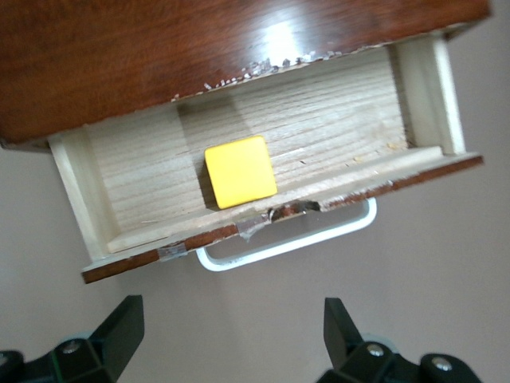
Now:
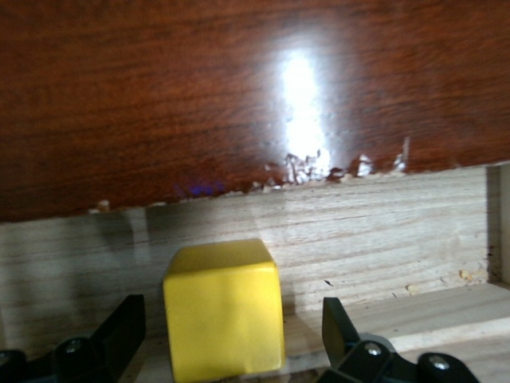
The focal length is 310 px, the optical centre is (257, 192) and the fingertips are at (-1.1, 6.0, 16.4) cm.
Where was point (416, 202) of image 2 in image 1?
[349, 102]
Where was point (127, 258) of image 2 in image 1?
[178, 163]
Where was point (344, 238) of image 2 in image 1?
[308, 133]
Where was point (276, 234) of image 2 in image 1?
[264, 135]
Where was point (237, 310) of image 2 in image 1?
[246, 162]
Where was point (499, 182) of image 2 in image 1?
[402, 81]
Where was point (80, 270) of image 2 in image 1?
[152, 175]
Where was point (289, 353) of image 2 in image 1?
[280, 192]
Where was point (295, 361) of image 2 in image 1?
[284, 195]
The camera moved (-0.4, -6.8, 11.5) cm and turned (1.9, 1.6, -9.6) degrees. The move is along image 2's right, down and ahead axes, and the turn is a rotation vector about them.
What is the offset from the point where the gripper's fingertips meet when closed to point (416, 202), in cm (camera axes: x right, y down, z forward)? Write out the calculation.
Same point in image 1: (349, 102)
Lens distortion: small
Without the rotation = (349, 102) rotated by (-1.9, -1.6, 9.6) degrees = (352, 129)
Shift in y = 129 − 202 = -73 px
Pixels from centre = 129 − 192 = -63 px
Depth = (focal length × move down − pixels from centre × move ahead) / shift = (310 × (-6.8) − (-63) × 11.5) / (-73) = (-2108 − (-724.5)) / (-73) = -1383.5 / (-73) = 19.0 cm
Right of the camera ≈ 9.9 cm
Down from the camera ≈ 0.6 cm
From the fingertips = (right, down, depth) − fingertips = (9.9, 0.6, 19.0) − (-1.1, 6.0, 16.4) = (11.0, -5.4, 2.6) cm
Between the fingers? no
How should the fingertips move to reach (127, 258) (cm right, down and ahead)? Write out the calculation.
Same point in image 1: (178, 163)
Lens distortion: small
Without the rotation = (178, 163) rotated by (-1.9, -1.6, 9.6) degrees = (174, 160)
Shift in y = 160 − 258 = -98 px
Pixels from centre = 160 − 192 = -32 px
Depth = (focal length × move down − pixels from centre × move ahead) / shift = (310 × (-6.8) − (-32) × 11.5) / (-98) = (-2108 − (-368)) / (-98) = -1740 / (-98) = 17.8 cm
Right of the camera = (x − centre x) × depth / focal length = (127 − 257) × 17.8 / 310 = -7.5 cm
Down from the camera = (y − centre y) × depth / focal length = (258 − 192) × 17.8 / 310 = 3.8 cm
From the fingertips = (right, down, depth) − fingertips = (-7.5, 3.8, 17.8) − (-1.1, 6.0, 16.4) = (-6.4, -2.2, 1.4) cm
Between the fingers? no
